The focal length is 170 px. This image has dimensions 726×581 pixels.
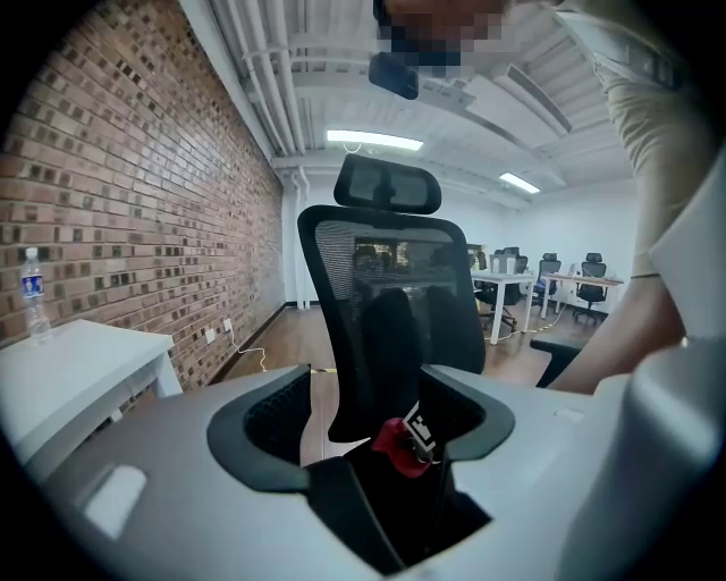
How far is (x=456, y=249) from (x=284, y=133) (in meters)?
2.35

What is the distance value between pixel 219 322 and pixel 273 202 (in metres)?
2.02

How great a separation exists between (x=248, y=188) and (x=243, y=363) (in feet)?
5.76

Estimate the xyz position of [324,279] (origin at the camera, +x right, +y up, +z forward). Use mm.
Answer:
(-78, 8, 341)

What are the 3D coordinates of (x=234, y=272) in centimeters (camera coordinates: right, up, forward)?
(-117.1, 9.7, 133.5)

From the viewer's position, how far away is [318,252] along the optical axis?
0.35 meters

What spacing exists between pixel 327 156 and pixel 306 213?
2571mm

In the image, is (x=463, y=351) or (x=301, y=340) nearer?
(x=463, y=351)

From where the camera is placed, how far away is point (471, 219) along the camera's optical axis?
349.2 cm

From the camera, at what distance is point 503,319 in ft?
6.07

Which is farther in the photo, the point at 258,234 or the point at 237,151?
the point at 258,234

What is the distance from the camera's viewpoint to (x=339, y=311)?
33.1 centimetres

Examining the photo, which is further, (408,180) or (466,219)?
(466,219)

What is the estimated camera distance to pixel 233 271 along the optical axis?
1.32 meters

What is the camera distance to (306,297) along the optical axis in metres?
2.88

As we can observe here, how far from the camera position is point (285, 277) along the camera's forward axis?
2.92 m

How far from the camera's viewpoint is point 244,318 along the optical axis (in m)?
1.48

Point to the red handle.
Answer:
[395,446]
